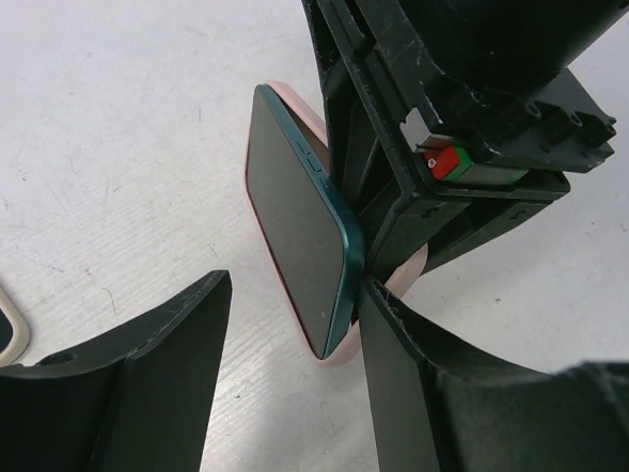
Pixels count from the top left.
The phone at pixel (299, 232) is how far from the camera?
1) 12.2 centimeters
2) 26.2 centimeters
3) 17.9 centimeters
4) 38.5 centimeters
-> 3
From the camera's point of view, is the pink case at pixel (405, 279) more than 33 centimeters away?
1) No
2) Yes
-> 1
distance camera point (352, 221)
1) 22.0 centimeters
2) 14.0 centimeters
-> 2
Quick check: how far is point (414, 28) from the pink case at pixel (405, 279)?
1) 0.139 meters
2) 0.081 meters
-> 2
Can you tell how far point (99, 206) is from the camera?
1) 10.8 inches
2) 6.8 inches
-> 1
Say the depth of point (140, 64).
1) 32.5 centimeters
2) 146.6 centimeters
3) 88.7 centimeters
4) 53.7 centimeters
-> 1
